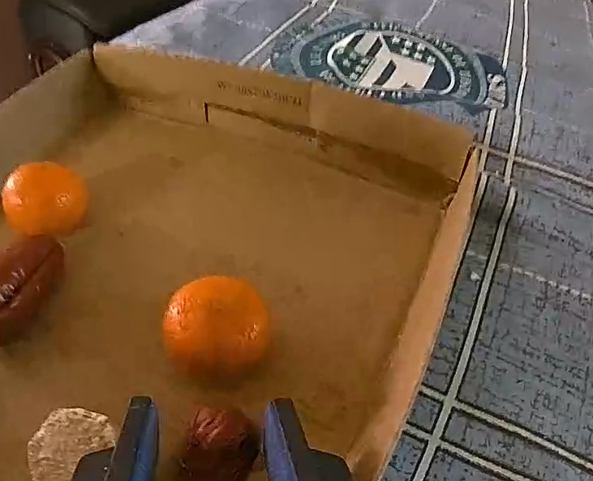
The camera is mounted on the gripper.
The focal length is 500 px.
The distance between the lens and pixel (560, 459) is 0.141 m.
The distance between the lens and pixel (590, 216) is 0.216 m.
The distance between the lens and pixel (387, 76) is 0.294 m.
